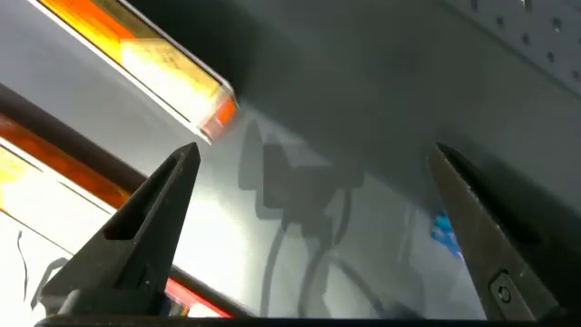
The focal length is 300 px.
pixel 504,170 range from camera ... 24.4 centimetres
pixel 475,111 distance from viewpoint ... 24.1 centimetres
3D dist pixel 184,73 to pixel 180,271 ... 14.2 centimetres
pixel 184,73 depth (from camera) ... 17.5 centimetres
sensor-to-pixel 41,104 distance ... 21.2 centimetres
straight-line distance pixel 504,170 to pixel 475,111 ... 5.5 centimetres
